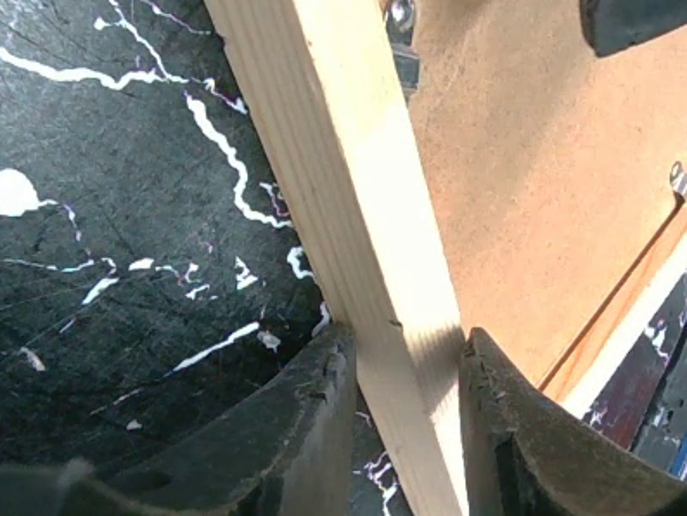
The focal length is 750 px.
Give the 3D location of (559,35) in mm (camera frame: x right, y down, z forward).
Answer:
(50, -51, 166)

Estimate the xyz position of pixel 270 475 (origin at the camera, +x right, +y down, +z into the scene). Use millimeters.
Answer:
(-7, 22, 77)

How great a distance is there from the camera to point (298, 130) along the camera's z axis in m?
0.113

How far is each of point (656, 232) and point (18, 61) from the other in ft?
0.651

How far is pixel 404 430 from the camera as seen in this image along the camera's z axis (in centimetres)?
15.8

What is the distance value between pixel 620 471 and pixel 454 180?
0.287ft

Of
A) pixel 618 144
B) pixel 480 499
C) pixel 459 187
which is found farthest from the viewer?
pixel 618 144

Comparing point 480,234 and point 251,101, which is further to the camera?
point 480,234

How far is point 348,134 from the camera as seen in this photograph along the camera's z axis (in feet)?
0.359

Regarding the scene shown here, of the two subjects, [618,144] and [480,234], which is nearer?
[480,234]

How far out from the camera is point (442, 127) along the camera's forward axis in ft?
0.479

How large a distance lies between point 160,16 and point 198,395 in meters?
0.062

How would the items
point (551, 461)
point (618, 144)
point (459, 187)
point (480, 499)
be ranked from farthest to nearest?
point (618, 144) → point (459, 187) → point (480, 499) → point (551, 461)

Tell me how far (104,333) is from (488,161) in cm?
8.7

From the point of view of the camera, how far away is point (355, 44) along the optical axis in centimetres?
10.4

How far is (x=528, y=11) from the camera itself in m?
0.155

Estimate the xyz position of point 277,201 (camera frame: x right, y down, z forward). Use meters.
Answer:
(-0.011, -0.010, 0.130)

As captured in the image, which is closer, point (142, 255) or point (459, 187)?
point (142, 255)

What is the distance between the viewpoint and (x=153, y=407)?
124mm

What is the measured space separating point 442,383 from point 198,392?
0.047 m

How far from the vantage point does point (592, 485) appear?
2.80 inches

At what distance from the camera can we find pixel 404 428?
15.8 cm
